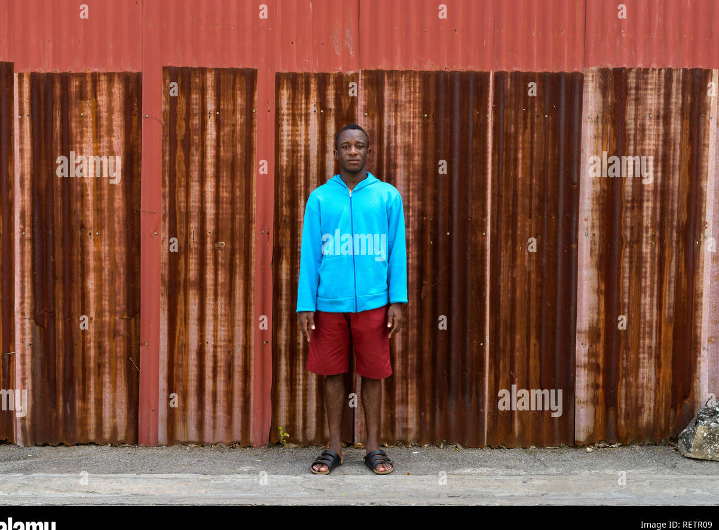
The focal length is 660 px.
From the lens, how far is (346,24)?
4583 mm

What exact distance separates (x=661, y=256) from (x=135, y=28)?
13.2ft

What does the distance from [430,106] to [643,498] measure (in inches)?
111

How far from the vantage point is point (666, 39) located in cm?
464

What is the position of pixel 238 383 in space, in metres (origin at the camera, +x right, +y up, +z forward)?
(-0.86, -0.83, 4.62)

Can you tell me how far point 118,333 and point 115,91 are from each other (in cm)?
169

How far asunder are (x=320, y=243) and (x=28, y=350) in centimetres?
225

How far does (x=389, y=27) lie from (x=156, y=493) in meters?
3.39

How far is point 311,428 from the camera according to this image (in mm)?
4636

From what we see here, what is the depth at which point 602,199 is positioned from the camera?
4642 millimetres

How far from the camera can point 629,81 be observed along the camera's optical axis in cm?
463

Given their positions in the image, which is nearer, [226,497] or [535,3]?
[226,497]

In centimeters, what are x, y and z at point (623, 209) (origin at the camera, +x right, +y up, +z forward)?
(186, 39, 465)

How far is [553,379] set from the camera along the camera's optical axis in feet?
15.3

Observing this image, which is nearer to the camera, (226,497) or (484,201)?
(226,497)

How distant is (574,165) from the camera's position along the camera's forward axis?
4.62 m

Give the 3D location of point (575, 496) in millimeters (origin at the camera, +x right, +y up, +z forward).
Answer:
(1252, -1344, 3799)

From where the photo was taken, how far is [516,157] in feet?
15.2

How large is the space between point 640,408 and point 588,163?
69.9 inches

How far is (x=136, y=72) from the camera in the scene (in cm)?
455
